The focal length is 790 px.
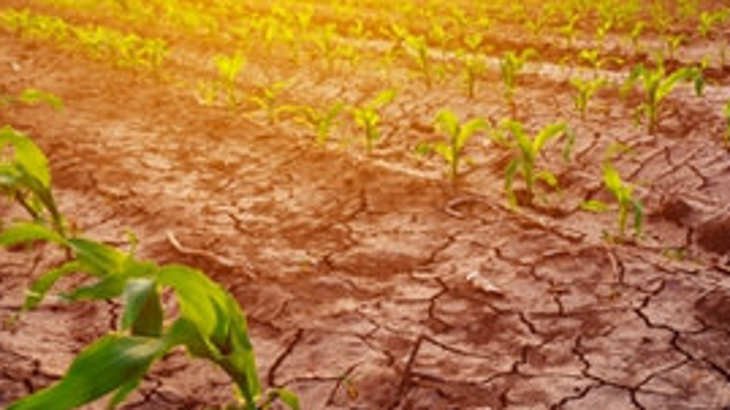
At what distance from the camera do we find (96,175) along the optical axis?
453 centimetres

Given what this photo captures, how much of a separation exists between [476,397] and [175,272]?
1.02 metres

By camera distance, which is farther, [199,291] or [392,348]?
[392,348]

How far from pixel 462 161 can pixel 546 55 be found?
372 centimetres

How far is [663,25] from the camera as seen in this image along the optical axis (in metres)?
9.07

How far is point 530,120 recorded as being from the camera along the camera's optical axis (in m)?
5.11

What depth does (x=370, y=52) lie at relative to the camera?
820 centimetres

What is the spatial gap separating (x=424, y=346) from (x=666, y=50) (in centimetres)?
595

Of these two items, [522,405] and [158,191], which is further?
[158,191]

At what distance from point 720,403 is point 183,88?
5355 millimetres

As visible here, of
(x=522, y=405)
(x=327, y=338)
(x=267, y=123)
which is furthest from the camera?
(x=267, y=123)

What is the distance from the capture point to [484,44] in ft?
28.0

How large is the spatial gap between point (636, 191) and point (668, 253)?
2.80ft

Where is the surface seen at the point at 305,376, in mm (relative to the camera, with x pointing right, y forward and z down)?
(-169, 2390, 516)

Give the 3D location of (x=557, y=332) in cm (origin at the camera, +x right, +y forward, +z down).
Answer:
(64, 250, 42)

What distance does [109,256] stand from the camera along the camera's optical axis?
178cm

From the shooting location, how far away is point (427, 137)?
4989 millimetres

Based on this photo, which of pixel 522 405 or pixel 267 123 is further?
pixel 267 123

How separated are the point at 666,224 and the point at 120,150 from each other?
3223 millimetres

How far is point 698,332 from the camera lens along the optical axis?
2.40m

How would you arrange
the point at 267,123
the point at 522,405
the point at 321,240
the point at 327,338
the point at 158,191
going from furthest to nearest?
1. the point at 267,123
2. the point at 158,191
3. the point at 321,240
4. the point at 327,338
5. the point at 522,405

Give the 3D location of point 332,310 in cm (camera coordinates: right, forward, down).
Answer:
(-10, 276, 37)

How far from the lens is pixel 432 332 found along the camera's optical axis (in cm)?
258
